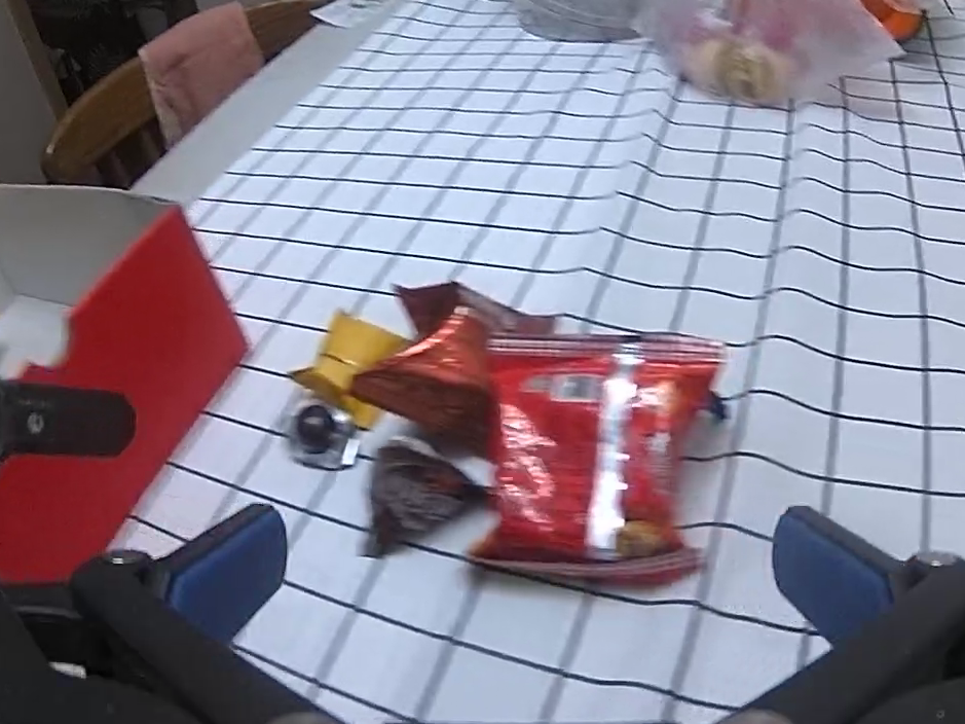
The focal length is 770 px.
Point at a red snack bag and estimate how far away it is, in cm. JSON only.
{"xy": [592, 425], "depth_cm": 30.6}
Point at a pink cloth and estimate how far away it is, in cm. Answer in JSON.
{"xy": [203, 59], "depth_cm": 86.3}
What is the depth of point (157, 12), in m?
2.80
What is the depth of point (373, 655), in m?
0.29
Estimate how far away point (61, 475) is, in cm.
31.1
